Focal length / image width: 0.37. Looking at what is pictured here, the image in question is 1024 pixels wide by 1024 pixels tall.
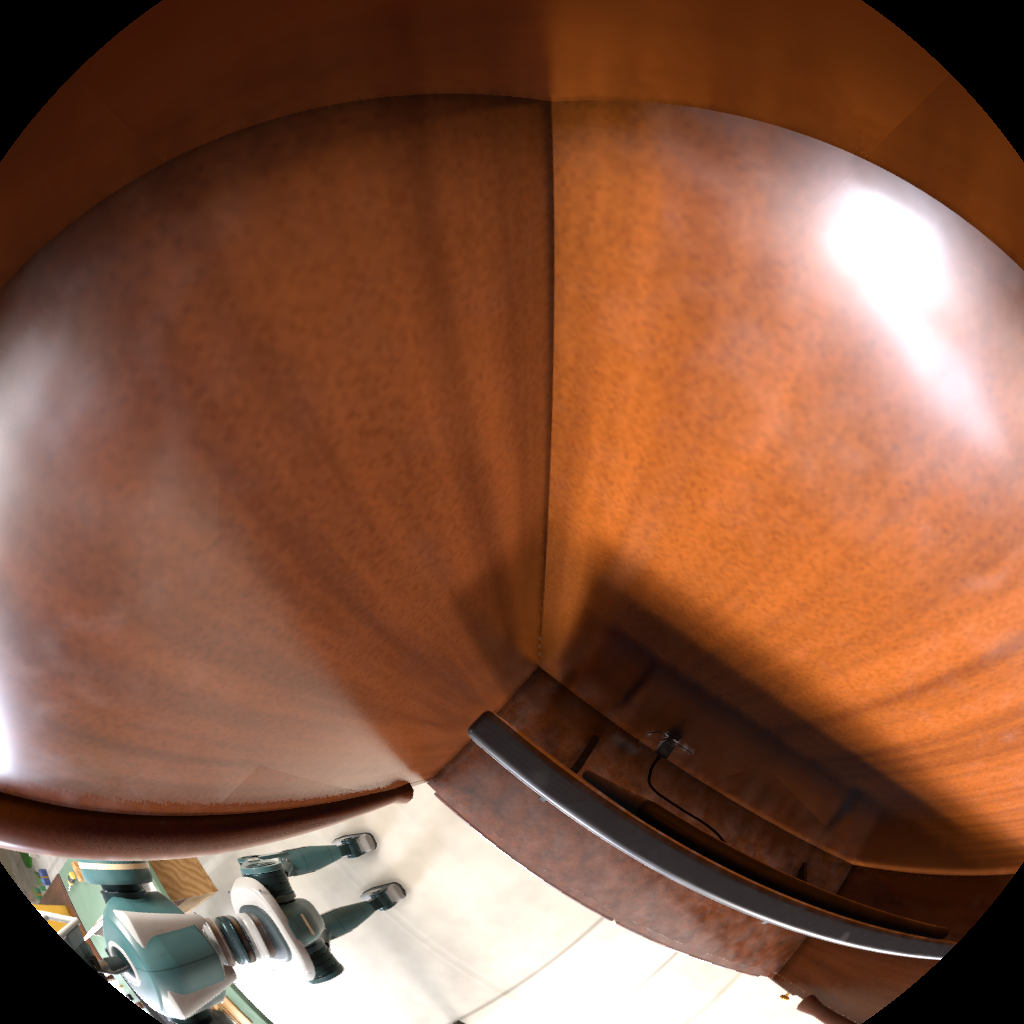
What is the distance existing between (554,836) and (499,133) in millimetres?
1011

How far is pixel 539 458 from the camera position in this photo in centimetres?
25.5

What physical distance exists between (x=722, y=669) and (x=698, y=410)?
9.88 inches

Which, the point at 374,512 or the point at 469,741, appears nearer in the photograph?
the point at 374,512

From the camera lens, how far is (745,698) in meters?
0.28

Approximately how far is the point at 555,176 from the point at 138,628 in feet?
0.78

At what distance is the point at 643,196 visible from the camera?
0.10m

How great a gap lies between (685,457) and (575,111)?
17.0 cm

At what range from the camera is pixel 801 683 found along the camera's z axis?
208mm

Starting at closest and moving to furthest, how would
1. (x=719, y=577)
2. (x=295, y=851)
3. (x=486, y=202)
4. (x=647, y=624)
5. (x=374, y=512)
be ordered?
(x=486, y=202) < (x=374, y=512) < (x=719, y=577) < (x=647, y=624) < (x=295, y=851)

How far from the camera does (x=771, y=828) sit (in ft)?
1.72

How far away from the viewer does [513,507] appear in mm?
265

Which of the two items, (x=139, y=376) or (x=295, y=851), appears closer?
(x=139, y=376)

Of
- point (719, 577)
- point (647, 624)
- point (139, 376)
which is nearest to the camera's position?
point (139, 376)

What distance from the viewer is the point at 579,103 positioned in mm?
79

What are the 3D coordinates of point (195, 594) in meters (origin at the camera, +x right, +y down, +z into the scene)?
(-0.113, 0.030, 0.098)

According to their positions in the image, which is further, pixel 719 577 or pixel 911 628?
pixel 719 577

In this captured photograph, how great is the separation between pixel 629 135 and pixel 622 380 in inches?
4.60

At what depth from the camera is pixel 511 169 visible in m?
0.10

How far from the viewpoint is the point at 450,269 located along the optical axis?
115 millimetres

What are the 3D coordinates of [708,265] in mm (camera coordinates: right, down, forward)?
(73, -91, 104)

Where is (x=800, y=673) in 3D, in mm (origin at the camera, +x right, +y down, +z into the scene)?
(217, 121, 204)

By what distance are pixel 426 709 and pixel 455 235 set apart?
422 millimetres
